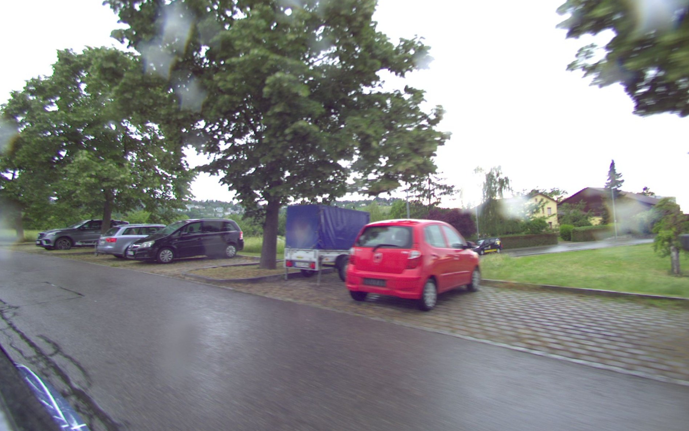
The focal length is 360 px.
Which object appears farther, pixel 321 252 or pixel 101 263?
pixel 101 263

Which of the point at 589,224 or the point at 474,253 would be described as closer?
the point at 474,253

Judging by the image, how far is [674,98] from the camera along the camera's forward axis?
4.93 m

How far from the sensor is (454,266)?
22.3 feet

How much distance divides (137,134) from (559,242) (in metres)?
54.5

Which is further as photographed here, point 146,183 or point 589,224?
point 589,224

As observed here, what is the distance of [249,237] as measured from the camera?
63.2 ft

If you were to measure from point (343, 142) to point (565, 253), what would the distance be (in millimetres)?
40579

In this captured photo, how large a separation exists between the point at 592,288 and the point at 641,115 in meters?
3.97

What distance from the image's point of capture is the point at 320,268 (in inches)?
339

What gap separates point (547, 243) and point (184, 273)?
53.7 m

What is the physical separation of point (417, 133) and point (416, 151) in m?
0.51

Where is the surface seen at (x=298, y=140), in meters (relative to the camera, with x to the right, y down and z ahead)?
(-0.89, -1.43, 7.11)

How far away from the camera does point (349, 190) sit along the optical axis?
7.77 m

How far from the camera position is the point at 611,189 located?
61.5 metres

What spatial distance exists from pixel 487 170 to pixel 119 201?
46319 mm

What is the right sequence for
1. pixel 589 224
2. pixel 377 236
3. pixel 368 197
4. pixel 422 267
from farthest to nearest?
pixel 589 224
pixel 368 197
pixel 377 236
pixel 422 267

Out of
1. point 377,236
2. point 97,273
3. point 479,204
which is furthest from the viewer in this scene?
point 479,204

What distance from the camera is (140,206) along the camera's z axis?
67.1 feet

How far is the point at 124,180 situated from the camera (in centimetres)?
1503

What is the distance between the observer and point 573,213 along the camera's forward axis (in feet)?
193

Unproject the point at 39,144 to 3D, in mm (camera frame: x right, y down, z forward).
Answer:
(-13068, -2938, 15330)

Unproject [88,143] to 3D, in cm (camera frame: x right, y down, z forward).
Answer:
(-1276, -348, 1789)
